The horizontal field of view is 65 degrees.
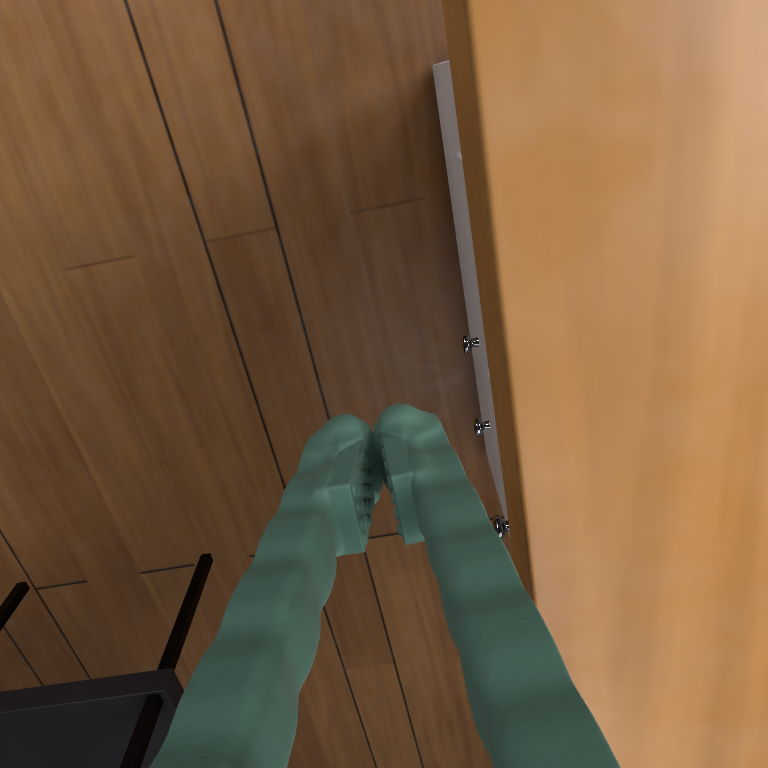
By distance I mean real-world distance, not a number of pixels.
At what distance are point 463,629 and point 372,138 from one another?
1075mm

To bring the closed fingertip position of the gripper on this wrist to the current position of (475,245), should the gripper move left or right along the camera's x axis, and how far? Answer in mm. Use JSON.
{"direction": "right", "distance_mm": 32}

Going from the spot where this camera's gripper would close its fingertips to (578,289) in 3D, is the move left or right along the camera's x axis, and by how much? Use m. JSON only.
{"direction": "right", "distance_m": 0.055}

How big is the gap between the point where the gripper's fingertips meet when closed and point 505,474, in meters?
0.083

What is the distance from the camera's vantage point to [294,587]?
10.4cm

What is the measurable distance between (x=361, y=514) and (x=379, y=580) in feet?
4.756

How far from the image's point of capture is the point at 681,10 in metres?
0.137

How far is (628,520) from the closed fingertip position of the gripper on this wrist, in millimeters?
92

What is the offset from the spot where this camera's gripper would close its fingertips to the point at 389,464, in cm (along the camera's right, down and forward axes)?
(0.3, -0.1, -3.1)

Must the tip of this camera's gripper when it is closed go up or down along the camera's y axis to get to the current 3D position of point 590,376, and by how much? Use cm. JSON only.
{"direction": "up", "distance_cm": 2.2}

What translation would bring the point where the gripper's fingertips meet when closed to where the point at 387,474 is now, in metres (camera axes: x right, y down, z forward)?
(0.003, 0.004, -0.013)

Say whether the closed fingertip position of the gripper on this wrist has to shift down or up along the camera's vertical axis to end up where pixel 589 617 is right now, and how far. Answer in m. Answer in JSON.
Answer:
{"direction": "down", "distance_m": 0.066}

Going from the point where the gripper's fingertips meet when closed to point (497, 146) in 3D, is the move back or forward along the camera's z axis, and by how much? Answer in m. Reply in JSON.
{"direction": "back", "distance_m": 0.023}

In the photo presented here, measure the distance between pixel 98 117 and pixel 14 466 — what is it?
0.796 metres

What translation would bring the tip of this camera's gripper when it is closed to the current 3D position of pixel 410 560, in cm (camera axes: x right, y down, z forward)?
(6.7, 41.5, 131.5)

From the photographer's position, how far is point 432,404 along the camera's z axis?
4.239ft

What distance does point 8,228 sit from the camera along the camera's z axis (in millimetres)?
1123

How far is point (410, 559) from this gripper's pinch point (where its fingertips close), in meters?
1.379

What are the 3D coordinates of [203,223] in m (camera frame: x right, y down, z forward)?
(-0.334, -0.297, 1.120)

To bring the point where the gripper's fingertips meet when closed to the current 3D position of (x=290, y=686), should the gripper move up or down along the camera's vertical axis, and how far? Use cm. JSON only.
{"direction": "down", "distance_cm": 2.6}
